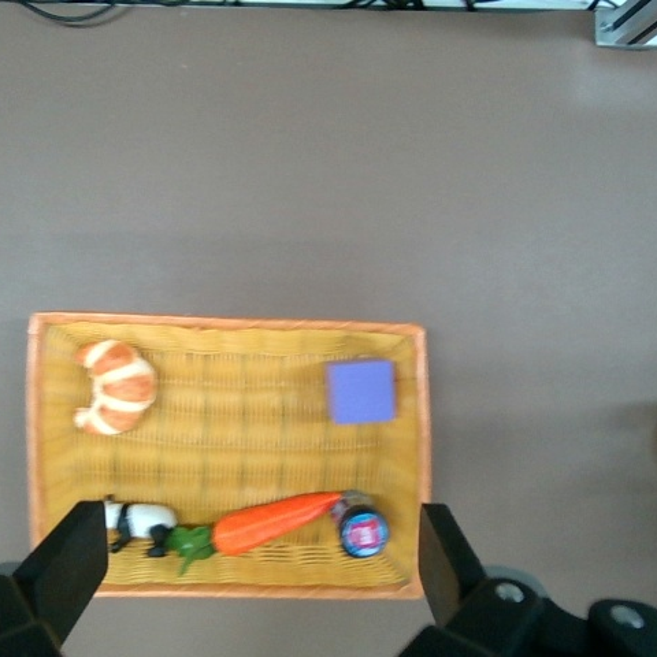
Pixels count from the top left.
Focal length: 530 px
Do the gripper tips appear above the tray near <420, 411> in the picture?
No.
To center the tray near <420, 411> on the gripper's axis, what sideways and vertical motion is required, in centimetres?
It's 13.7 cm right and 4.9 cm down in the gripper's frame.
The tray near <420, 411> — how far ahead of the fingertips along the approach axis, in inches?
About 14.7 in.
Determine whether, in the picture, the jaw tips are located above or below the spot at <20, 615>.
The jaw tips appear above the spot at <20, 615> in the picture.
